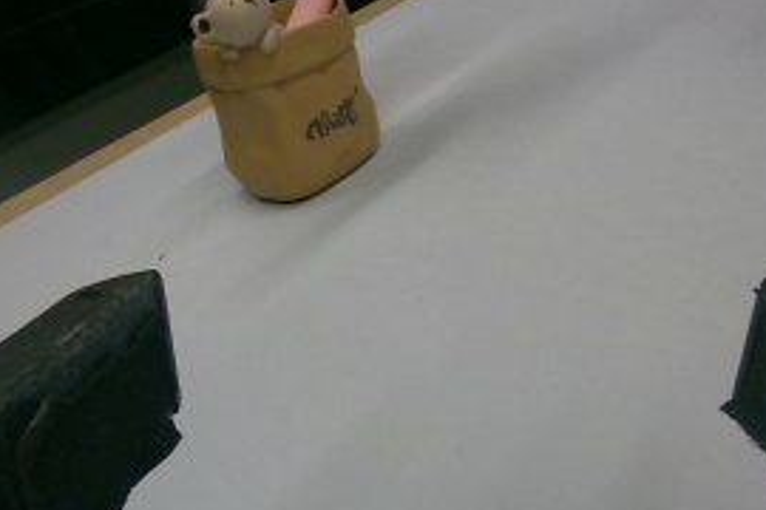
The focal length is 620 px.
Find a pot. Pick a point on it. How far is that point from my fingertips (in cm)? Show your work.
Where the fingertips would meet: pixel (466, 336), depth ≈ 11.2 cm
Pot: pixel (293, 106), depth ≈ 28.7 cm
Forward = object depth - fingertip depth = 28.7 - 11.2 = 17.5 cm
Right of the fingertips ≈ -6.5 cm
Down from the fingertips ≈ -10.5 cm
Straight-line distance = √(forward² + right² + down²) = √(17.5² + (-6.5)² + (-10.5)²) = 21.4 cm
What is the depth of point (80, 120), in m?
1.586
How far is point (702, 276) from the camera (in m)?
0.217
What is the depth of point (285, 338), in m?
0.239
